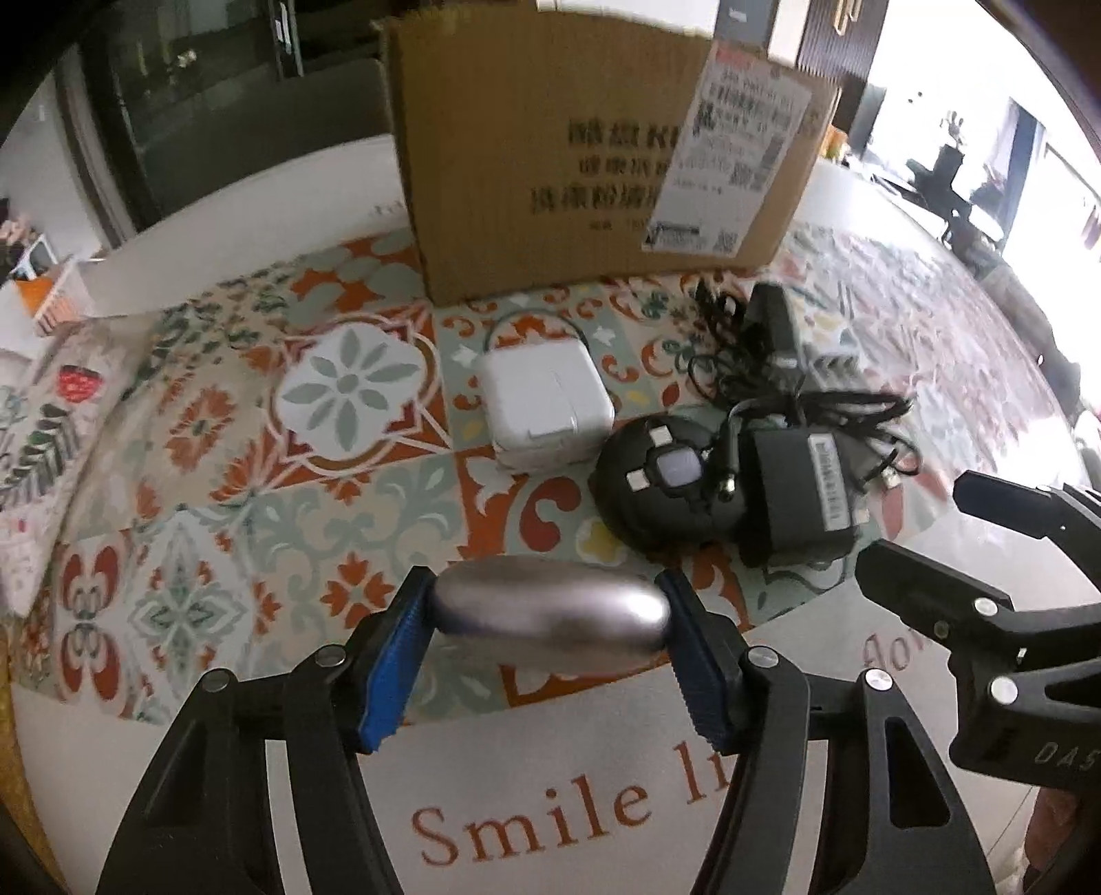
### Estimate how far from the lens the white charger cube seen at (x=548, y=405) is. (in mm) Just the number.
148

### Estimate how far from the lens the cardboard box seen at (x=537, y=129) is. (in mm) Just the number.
131

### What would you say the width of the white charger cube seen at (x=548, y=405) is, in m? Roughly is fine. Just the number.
0.04

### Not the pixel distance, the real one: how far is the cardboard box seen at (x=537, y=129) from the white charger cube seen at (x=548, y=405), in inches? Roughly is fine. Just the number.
5

